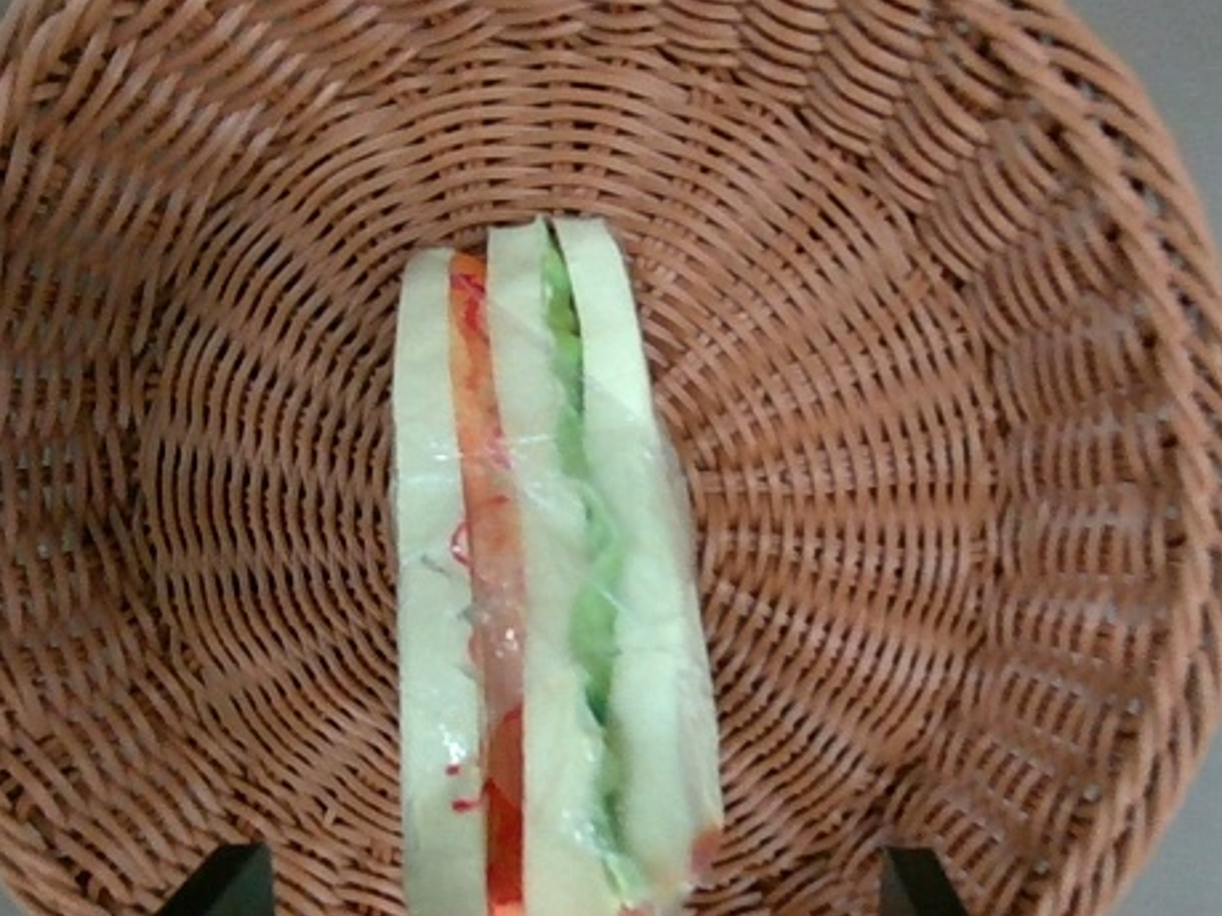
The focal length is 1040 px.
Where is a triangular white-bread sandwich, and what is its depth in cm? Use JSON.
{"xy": [552, 613], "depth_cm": 16.7}
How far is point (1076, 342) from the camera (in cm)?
21.5
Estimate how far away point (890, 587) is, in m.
0.246
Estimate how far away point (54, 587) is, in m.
0.248
